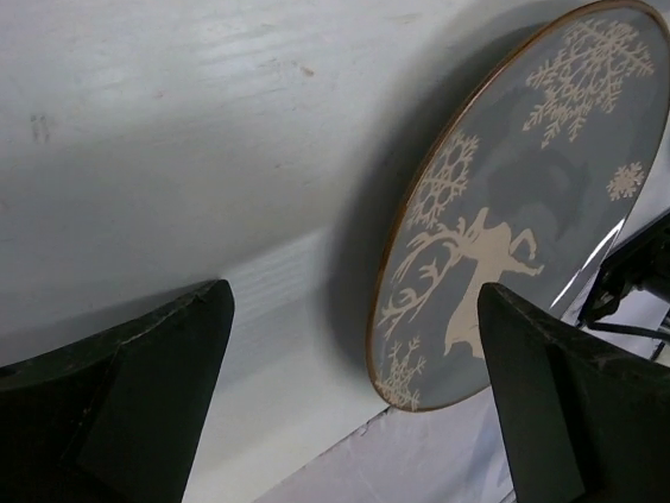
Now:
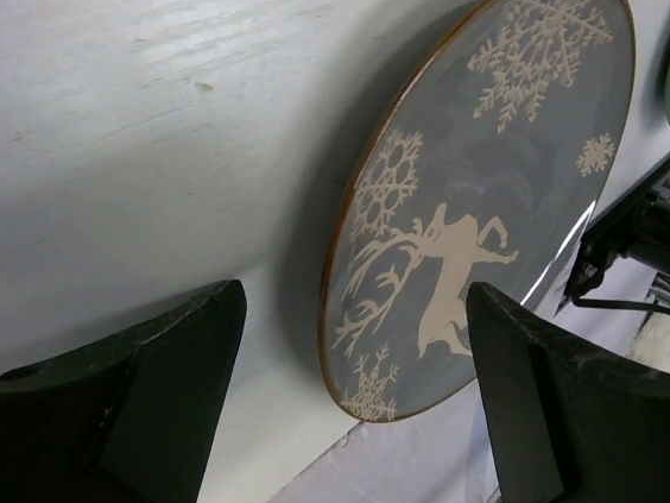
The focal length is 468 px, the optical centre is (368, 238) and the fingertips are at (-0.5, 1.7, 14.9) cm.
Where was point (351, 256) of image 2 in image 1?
[405, 242]
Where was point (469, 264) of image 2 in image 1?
[499, 271]
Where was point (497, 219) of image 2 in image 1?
[529, 231]
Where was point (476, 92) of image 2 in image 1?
[529, 107]
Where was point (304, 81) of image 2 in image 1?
[385, 77]
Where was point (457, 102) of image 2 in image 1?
[512, 114]
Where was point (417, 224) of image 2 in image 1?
[461, 223]
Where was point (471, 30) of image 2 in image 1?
[536, 48]
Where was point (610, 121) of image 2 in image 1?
[642, 151]
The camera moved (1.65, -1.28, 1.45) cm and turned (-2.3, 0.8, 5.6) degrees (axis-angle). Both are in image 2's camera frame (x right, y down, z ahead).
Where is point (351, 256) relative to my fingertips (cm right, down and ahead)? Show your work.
In image 1: (405, 242)
Lens distortion: small
Corrected for the turn = (405, 242) rotated by (2.3, -0.8, -5.6) degrees = (398, 220)
Shift in x = 398 - 351 = 47 px
Pixels from centre = 398 - 368 = 30 px
Depth = (focal length × move right - pixels from centre × move ahead) / shift = (468 × 1.65 - 30 × 1.45) / 47 = (772.2 - 43.5) / 47 = 728.7 / 47 = 15.5 cm
Right of the camera = (x - centre x) × depth / focal length = (351 - 368) × 15.5 / 468 = -0.6 cm
Down from the camera = (y - centre y) × depth / focal length = (256 - 238) × 15.5 / 468 = 0.6 cm
Offset = (right, down, depth) - fingertips = (-0.6, 0.6, 15.5) - (-0.5, 1.7, 14.9) = (-0.1, -1.1, 0.6) cm
Would the fingertips close on that exact spot? maybe
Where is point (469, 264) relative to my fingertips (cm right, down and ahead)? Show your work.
In image 1: (499, 271)
Lens distortion: small
Corrected for the turn = (499, 271) rotated by (2.3, -0.8, -5.6) degrees = (493, 240)
Shift in x = 493 - 469 = 24 px
Pixels from centre = 493 - 368 = 125 px
Depth = (focal length × move right - pixels from centre × move ahead) / shift = (468 × 1.65 - 125 × 1.45) / 24 = (772.2 - 181.25) / 24 = 590.95 / 24 = 24.6 cm
Right of the camera = (x - centre x) × depth / focal length = (469 - 368) × 24.6 / 468 = 5.3 cm
Down from the camera = (y - centre y) × depth / focal length = (264 - 238) × 24.6 / 468 = 1.4 cm
Offset = (right, down, depth) - fingertips = (5.3, 1.4, 24.6) - (-0.5, 1.7, 14.9) = (5.8, -0.3, 9.7) cm
Would the fingertips close on that exact spot? no
